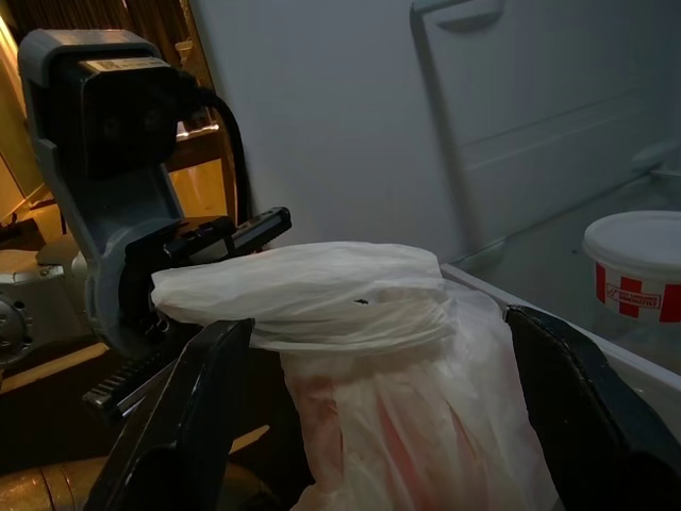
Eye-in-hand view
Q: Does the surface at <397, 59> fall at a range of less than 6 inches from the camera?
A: no
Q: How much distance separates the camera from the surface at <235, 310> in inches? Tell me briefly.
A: Somewhere near 5.0 inches.
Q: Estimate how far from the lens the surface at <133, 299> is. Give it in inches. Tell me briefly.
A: Approximately 6.4 inches.
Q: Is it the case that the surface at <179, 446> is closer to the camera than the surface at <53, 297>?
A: yes
